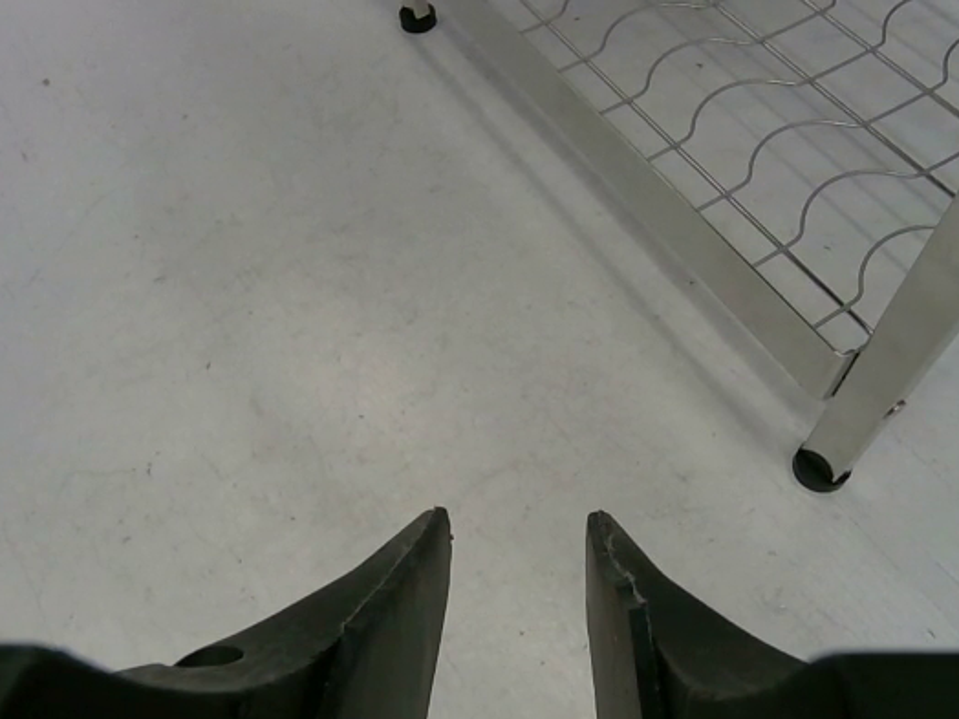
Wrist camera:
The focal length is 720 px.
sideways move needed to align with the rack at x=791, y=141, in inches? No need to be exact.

Right 6 inches.

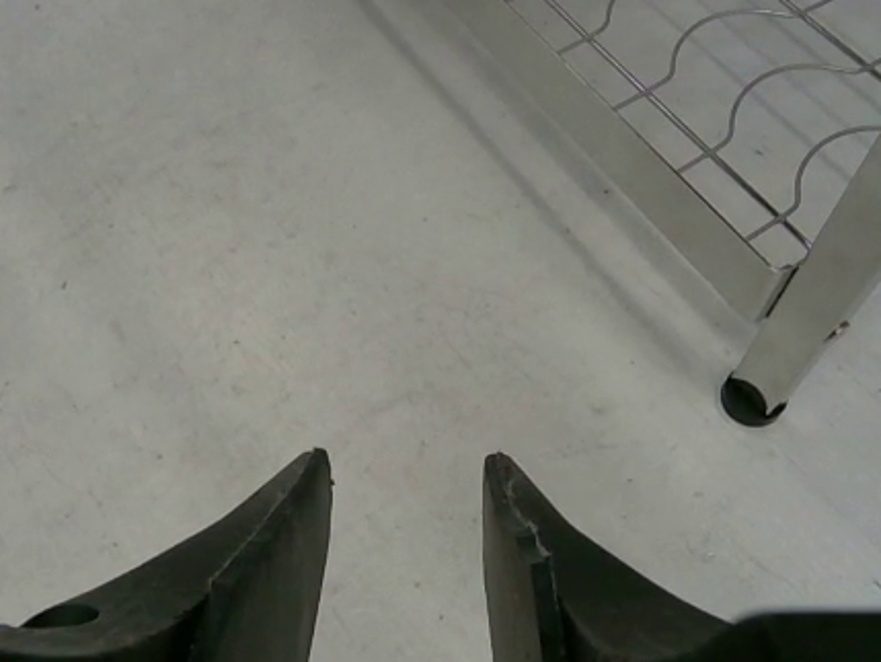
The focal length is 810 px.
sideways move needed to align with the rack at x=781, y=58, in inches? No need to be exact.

Right 7 inches.

